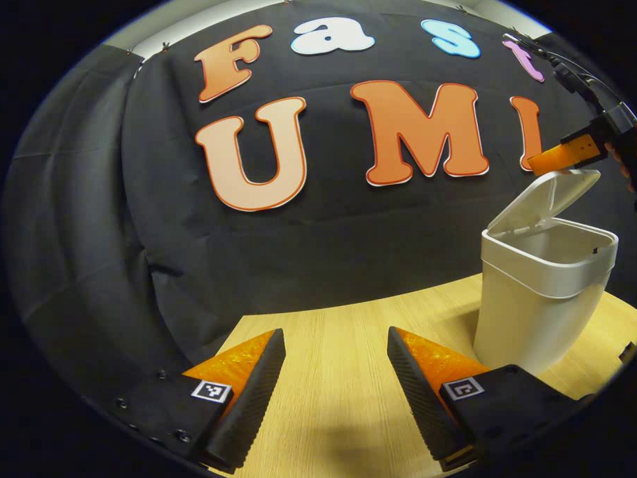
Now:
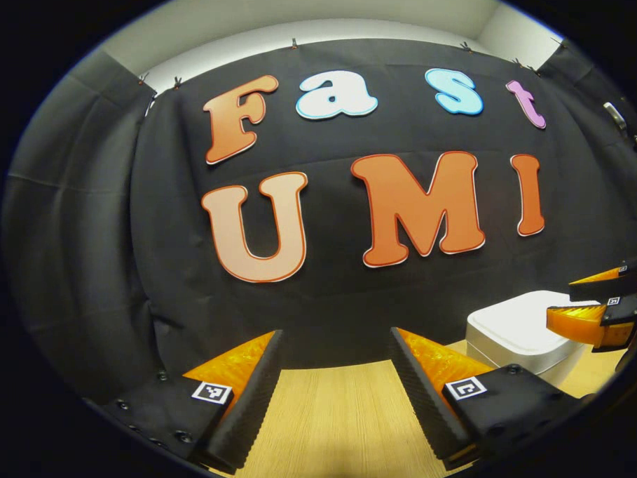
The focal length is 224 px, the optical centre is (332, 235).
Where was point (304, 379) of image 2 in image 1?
[310, 320]
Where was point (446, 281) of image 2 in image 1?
[453, 206]
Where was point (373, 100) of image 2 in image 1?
[370, 39]
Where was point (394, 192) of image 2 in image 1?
[396, 113]
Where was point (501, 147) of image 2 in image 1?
[500, 87]
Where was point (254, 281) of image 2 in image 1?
[252, 210]
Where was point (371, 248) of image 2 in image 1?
[373, 166]
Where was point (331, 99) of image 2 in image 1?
[327, 38]
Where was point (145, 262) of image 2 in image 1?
[139, 209]
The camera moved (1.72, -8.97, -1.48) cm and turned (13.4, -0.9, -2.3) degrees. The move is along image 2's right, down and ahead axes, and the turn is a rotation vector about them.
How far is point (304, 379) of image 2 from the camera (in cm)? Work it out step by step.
Match in image 1: (310, 320)
Lens distortion: too large to triangulate
Estimated depth ≈ 55.0 cm
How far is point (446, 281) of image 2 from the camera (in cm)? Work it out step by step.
Match in image 1: (453, 206)
Lens distortion: too large to triangulate
Estimated depth ≈ 52.9 cm
